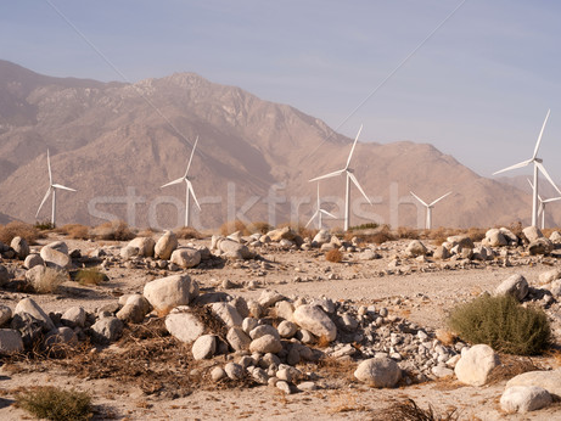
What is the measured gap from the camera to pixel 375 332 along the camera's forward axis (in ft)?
49.0

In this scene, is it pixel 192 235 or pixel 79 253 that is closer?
pixel 79 253

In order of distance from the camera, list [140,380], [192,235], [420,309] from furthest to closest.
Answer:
1. [192,235]
2. [420,309]
3. [140,380]

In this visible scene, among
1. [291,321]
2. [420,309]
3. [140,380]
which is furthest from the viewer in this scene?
[420,309]

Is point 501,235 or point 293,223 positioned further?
point 293,223

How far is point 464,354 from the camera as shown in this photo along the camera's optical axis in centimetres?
1254

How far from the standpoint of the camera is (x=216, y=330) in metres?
13.7

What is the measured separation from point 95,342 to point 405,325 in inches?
313

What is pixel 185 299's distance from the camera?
50.4 ft

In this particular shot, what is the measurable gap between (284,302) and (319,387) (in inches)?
149

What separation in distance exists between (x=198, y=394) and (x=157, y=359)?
1937mm

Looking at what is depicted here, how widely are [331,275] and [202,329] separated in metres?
11.7

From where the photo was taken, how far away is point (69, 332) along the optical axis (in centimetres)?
1369

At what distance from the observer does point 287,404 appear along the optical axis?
36.1 feet

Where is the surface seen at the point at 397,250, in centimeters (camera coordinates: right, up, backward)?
(607, -206, -3057)

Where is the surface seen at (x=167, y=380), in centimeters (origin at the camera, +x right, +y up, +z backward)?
(-236, -353, -1200)

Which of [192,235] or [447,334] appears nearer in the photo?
[447,334]

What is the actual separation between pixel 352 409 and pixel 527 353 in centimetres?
583

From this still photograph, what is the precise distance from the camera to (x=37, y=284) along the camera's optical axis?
19.5 meters

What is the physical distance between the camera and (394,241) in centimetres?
3413

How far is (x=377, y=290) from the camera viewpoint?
873 inches

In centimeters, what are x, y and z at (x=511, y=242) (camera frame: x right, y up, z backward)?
(1222, -171, -3131)

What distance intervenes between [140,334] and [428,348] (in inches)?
276
